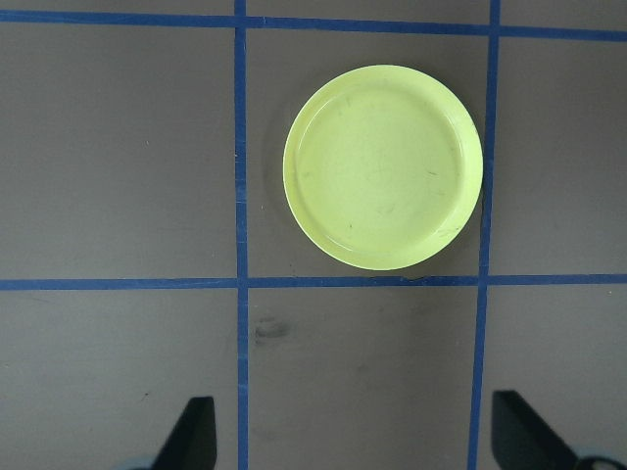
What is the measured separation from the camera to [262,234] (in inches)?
17.02

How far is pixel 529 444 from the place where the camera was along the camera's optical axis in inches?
4.66

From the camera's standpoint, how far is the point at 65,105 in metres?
0.404

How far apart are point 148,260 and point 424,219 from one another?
26.6 centimetres

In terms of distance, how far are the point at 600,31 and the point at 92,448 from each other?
0.641 m

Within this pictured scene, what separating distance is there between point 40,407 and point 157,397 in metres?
0.111

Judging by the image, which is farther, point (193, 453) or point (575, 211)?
point (575, 211)

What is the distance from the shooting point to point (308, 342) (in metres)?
0.449

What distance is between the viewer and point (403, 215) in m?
0.438

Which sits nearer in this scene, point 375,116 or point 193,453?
point 193,453

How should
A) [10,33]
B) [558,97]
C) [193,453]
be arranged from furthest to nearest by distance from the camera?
[558,97] → [10,33] → [193,453]

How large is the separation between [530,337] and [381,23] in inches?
13.61

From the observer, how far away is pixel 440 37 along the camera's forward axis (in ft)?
1.391

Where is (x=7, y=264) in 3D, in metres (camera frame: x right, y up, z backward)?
(-0.286, -0.028, -0.416)

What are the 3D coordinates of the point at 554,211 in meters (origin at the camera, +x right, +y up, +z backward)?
(0.237, 0.024, -0.454)

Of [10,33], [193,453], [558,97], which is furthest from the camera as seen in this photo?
[558,97]

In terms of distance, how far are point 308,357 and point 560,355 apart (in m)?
0.265

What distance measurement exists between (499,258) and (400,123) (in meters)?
0.167

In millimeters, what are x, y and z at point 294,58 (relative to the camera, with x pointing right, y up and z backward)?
(-21, 162, -415)

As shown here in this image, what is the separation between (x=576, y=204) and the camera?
45.5cm

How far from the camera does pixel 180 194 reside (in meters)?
0.421

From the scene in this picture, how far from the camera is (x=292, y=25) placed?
412 mm

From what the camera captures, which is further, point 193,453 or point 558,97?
point 558,97
